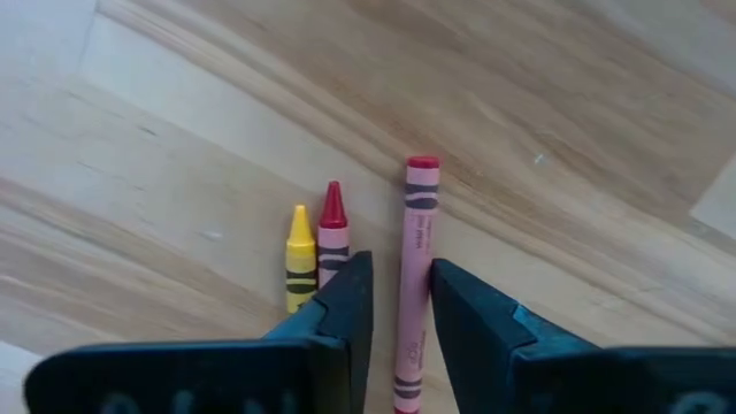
**Question:** To crop this photo so the reddish-pink crayon at pixel [422, 219] is cut out but the yellow crayon at pixel [300, 259] stays in, which side should be trimmed: right or left?
**Answer:** Right

**Question:** As the camera sees it, on which side, right or left, is the reddish-pink crayon at pixel [422, 219] free to be touched without a sideways swipe also catching the yellow crayon at pixel [300, 259]?
**Answer:** Right

